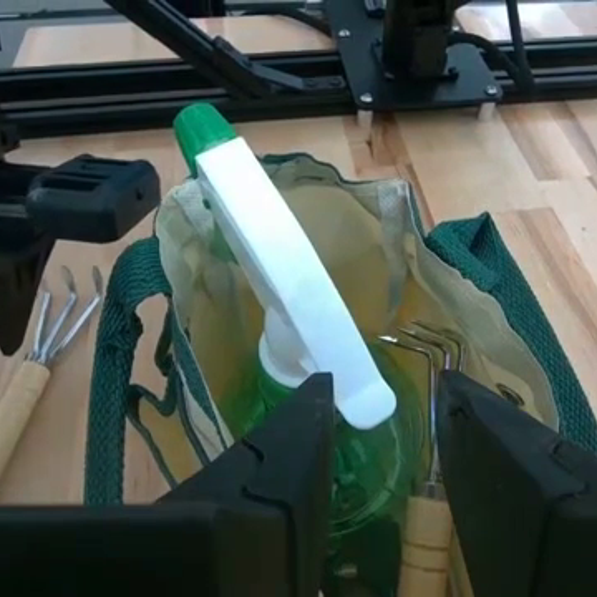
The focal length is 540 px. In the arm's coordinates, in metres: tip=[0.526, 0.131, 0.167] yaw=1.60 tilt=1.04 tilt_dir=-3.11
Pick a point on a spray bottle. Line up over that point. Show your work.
Spray bottle: pixel (307, 359)
Where the gripper would land: (381, 437)
Error right in the image ≈ -0.017 m
Error up in the image ≈ 0.020 m
Image right, in the arm's axes = (cos(yaw), sin(yaw)) = (cos(1.60), sin(1.60)) = (-0.029, 1.000)
Image up, in the arm's axes = (-sin(yaw), cos(yaw)) = (-1.000, -0.029)
Move = error right × image right + error up × image up = -0.017 × (-0.029, 1.000) + 0.020 × (-1.000, -0.029) = (-0.020, -0.018) m
New position = tip + move = (0.526, 0.131) + (-0.020, -0.018) = (0.506, 0.113) m
Distance to move = √((-0.020)² + (-0.018)²) = 0.027 m
Already lined up (within 0.02 m)? 0.027 ≥ 0.02, so no
